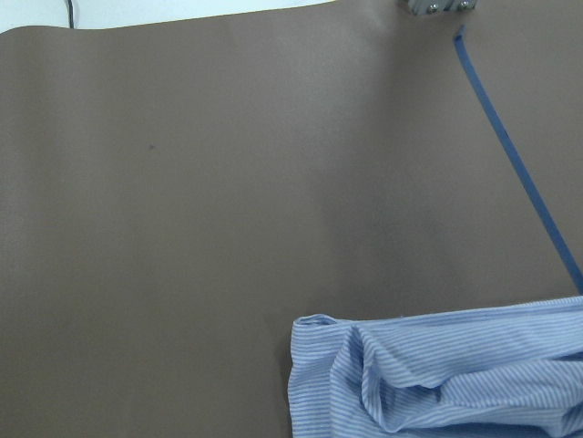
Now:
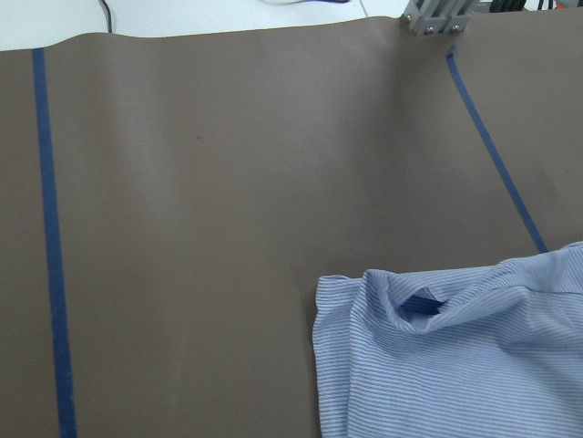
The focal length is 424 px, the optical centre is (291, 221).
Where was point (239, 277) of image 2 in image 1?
[194, 321]
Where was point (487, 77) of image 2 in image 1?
[504, 61]
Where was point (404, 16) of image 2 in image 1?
out of view
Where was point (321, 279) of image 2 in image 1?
[296, 325]
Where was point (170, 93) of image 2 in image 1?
[119, 94]
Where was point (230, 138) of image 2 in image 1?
[190, 146]
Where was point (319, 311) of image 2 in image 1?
[294, 364]
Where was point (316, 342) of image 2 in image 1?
[292, 401]
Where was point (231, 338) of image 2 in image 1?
[182, 399]
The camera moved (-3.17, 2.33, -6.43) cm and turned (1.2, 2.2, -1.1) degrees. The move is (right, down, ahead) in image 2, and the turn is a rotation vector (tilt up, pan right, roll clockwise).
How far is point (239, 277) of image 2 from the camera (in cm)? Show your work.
Match in image 1: (194, 321)
Lens distortion: small
With the camera's turn undone = (194, 321) rotated by (-1.2, -2.2, 1.1) degrees = (174, 329)
Parallax in x = 174 − 239 = -65 px
Pixels from centre = 174 − 291 = -117 px
Depth = (focal length × move right − pixels from centre × move ahead) ÷ parallax = (424 × (-3.17) − (-117) × (-6.43)) ÷ (-65) = (-1344.08 − 752.31) ÷ (-65) = -2096.39 ÷ (-65) = 32.3 cm
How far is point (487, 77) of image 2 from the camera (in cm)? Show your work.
Match in image 1: (504, 61)
Lens distortion: small
With the camera's turn undone = (504, 61) rotated by (-1.2, -2.2, 1.1) degrees = (485, 78)
Parallax in x = 485 − 487 = -2 px, too small to triangulate
Depth ≈ 45.7 cm
